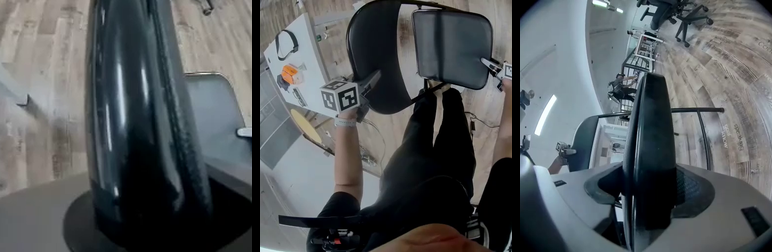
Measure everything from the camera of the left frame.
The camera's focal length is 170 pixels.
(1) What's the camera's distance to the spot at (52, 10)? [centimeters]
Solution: The depth is 86.9 cm.
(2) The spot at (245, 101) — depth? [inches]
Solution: It's 41.6 in away.
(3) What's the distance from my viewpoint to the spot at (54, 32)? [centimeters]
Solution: 86.0 cm from the camera.
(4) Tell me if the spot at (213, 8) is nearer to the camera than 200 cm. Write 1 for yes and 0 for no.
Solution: 1
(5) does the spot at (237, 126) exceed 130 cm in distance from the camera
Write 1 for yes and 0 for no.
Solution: 0
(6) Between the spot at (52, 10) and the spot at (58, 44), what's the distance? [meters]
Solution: ~0.253 m
